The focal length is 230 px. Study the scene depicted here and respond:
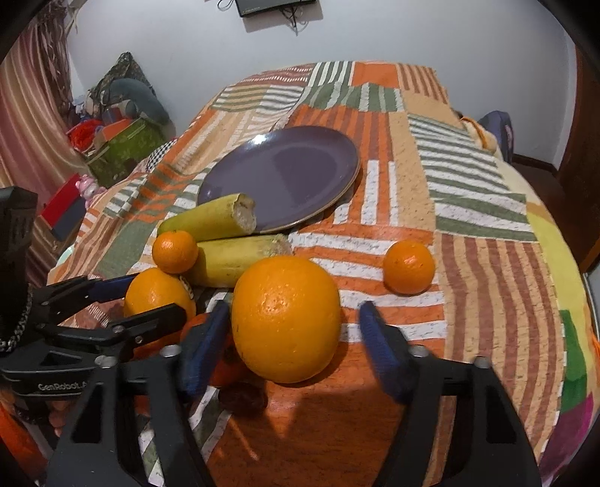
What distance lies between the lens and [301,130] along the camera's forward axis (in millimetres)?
292

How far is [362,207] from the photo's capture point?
0.19 meters

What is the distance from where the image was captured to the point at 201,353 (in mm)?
71

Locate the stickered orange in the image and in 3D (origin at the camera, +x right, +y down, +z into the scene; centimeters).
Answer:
(285, 318), at (-0.3, 2.8, 9.1)

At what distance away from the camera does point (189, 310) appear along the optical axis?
5.72 inches

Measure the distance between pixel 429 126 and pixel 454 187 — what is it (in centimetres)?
18.7

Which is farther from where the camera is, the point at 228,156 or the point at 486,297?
the point at 228,156

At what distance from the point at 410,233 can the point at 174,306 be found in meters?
0.18

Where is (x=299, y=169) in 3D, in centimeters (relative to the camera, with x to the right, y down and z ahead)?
(0.7, -8.9, 25.3)

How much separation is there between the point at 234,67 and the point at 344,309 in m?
1.43

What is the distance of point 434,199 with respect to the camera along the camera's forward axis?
0.614 ft

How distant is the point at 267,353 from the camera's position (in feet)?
0.30

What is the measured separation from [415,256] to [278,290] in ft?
0.30

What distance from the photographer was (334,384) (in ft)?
0.37

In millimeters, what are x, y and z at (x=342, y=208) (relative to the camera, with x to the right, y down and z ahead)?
(43, -35, 197)

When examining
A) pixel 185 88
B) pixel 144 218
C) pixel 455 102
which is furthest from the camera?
pixel 185 88

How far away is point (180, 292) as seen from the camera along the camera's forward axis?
0.14m

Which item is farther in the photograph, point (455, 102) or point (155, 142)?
point (155, 142)
